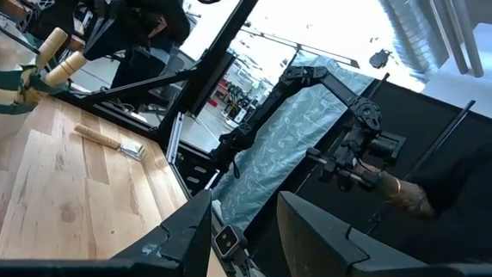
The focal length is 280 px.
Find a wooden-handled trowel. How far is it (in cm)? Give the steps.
Pixel: (133, 150)
Opposite edges: (76, 125), (145, 155)
Apparent size = √((145 - 76)² + (155 - 125)²) = 75 px
True size ≈ 16.8 cm
Depth = focal length × true size / apparent size = 280 × 16.8 / 75 = 62.7 cm
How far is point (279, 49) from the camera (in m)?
4.124
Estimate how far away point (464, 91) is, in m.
2.888
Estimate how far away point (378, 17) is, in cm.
335.0
